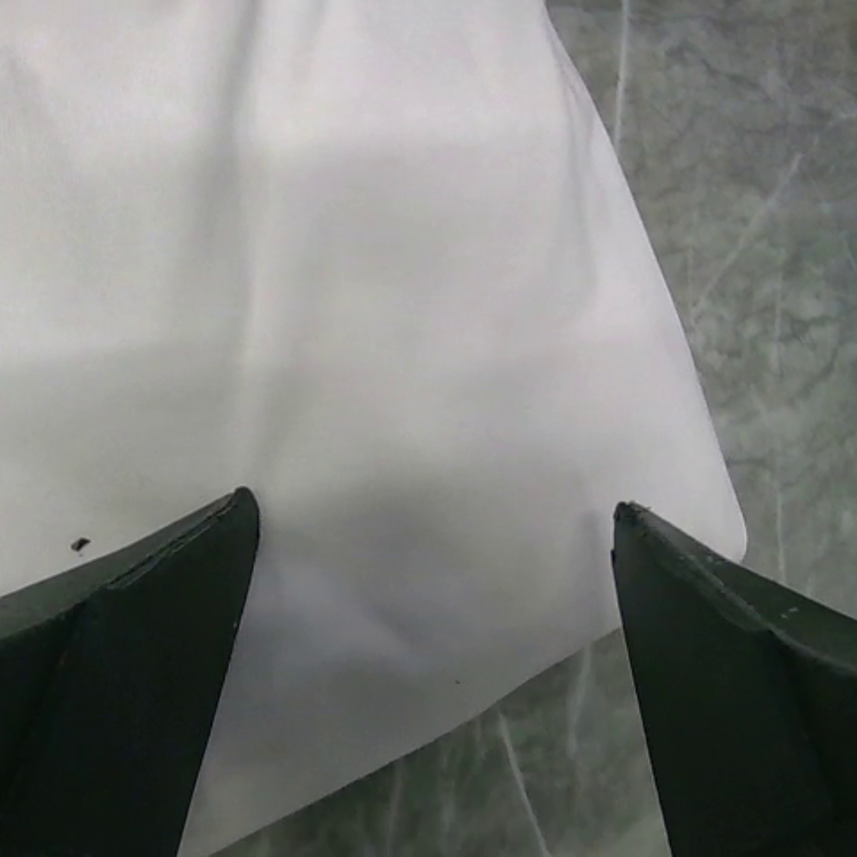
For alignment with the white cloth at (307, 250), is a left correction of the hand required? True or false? true
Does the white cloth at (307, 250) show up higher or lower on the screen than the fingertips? In the frame, the white cloth at (307, 250) appears higher than the fingertips.
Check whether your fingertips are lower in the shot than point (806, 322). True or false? True.
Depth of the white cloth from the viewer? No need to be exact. 16 cm, roughly.
